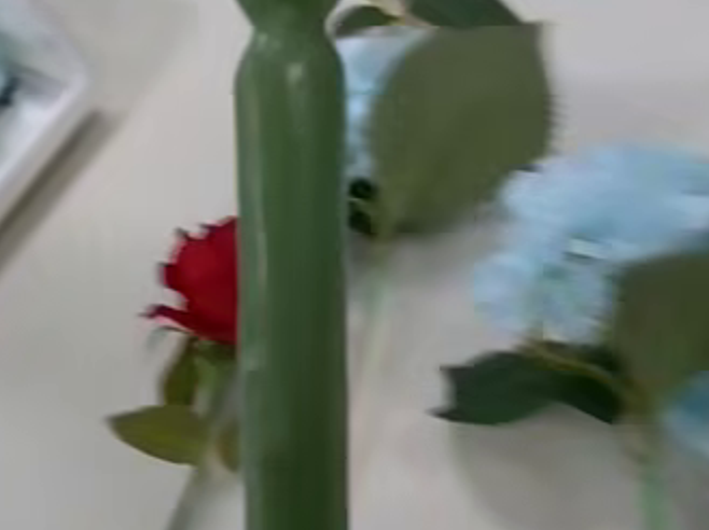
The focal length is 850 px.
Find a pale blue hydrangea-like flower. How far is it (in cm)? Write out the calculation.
Location: (565, 238)
Opposite edges: (483, 307), (708, 159)
Span in pixels = √((708 − 483)² + (307 − 159)²) = 269 px
Real span ≈ 9.1 cm
Depth = focal length × real span / span in pixels = 850 × 9.1 / 269 = 28.8 cm
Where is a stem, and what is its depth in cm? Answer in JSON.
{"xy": [656, 511], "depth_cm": 34.0}
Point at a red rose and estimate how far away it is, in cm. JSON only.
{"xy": [205, 276], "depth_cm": 44.2}
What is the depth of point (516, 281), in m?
0.31
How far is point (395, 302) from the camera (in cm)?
45.4
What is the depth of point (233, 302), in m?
0.44
